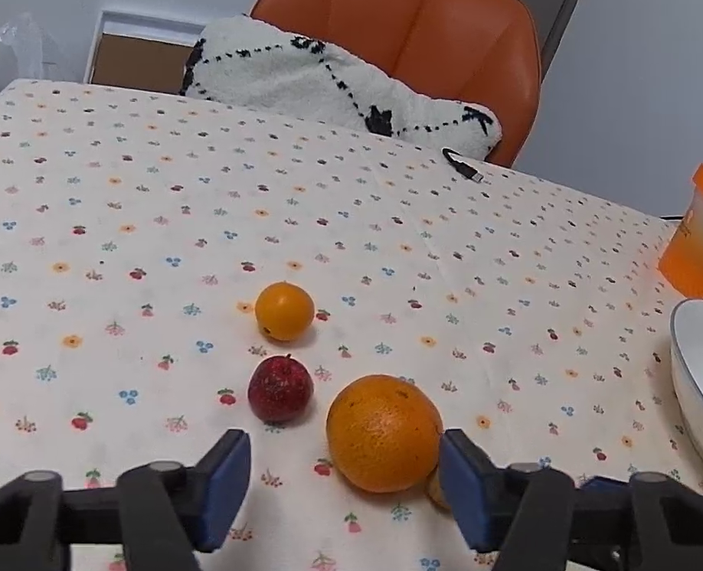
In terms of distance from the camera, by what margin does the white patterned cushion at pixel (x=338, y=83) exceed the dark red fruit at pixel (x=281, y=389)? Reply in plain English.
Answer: By about 23.4 in.
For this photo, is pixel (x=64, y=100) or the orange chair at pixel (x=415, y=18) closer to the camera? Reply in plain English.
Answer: Pixel (x=64, y=100) is nearer the lens.
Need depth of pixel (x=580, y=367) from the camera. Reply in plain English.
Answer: Its depth is about 12.1 in.
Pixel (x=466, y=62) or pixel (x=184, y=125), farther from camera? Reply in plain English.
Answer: Pixel (x=466, y=62), it's more distant.
